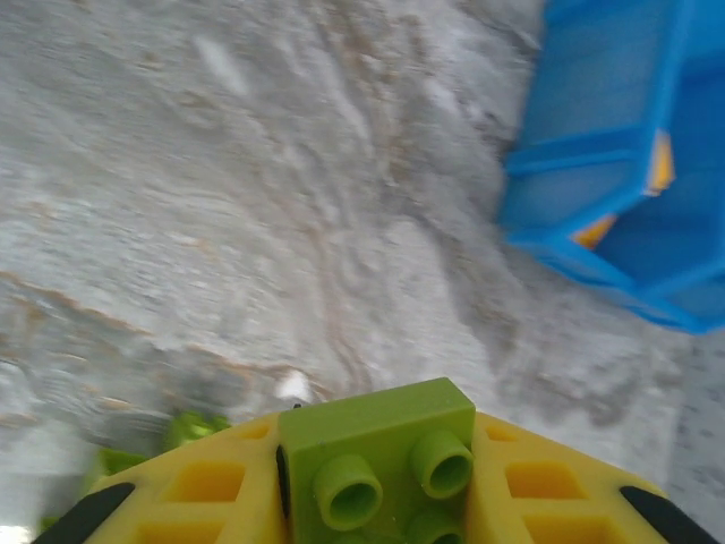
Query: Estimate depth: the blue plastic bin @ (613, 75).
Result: About 30.0 centimetres from the camera.
